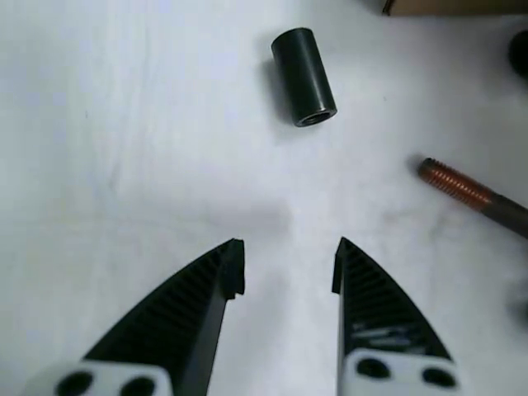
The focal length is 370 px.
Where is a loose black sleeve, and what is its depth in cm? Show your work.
Location: (303, 76)
Opposite edges: (288, 30), (317, 123)
Size in the image = √((317 − 288)² + (123 − 30)²) = 97 px
Physical size ≈ 4.0 cm
Depth = focal length × physical size / size in the image = 370 × 4.0 / 97 = 15.3 cm
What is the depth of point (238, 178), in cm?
16.7
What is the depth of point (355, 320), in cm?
9.2
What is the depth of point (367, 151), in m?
0.17
